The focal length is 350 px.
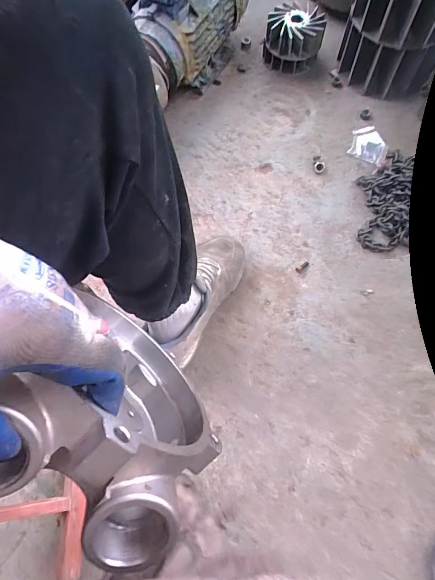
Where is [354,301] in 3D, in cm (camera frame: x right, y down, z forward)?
(27.3, 2.3, 70.7)

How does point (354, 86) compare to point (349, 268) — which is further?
point (354, 86)

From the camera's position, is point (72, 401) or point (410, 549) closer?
point (72, 401)

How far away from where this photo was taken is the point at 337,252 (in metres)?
0.749

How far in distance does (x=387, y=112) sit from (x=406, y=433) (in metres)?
0.751

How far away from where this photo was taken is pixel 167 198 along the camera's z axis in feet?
1.143

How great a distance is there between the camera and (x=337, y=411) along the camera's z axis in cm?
63.1

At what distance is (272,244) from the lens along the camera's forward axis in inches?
29.96

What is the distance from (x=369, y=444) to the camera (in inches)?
24.00

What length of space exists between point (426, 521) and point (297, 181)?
686 millimetres

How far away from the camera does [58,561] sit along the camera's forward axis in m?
0.560

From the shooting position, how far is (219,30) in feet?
2.801

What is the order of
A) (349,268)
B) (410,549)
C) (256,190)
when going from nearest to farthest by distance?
(410,549) < (349,268) < (256,190)

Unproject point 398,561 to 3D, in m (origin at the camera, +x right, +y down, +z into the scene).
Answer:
(0.282, 0.421, 0.549)

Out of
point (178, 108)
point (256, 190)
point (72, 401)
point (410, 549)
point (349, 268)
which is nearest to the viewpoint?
point (72, 401)

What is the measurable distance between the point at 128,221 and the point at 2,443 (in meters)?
0.196

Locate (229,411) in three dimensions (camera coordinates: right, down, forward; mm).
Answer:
(21, 219, 638)

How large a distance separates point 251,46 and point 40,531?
123.0 cm

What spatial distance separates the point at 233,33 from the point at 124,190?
3.014 ft

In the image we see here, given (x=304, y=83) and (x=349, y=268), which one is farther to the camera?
(x=304, y=83)

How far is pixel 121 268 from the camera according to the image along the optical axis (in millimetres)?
368

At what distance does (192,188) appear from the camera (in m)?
0.810

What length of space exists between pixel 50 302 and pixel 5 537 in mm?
624
